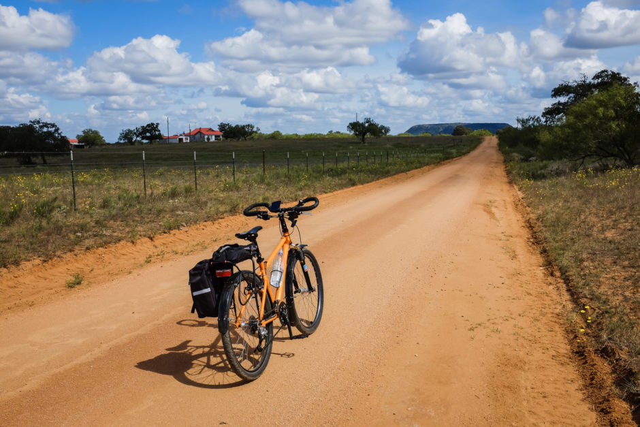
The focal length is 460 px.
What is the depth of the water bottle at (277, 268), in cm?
444.1
